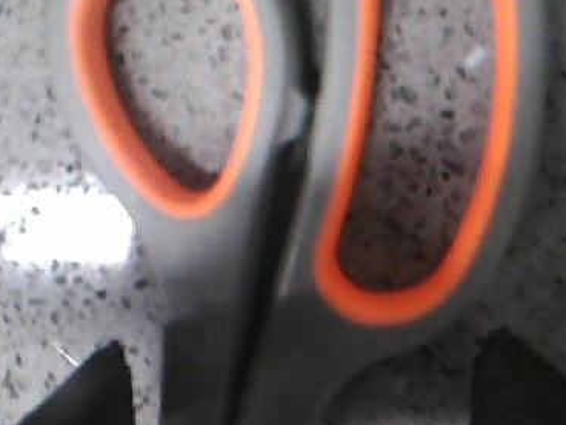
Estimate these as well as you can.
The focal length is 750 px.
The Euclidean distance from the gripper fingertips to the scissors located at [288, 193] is 1.3 inches.
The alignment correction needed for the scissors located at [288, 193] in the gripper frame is 0.1 inches to the left and 1.1 inches up.
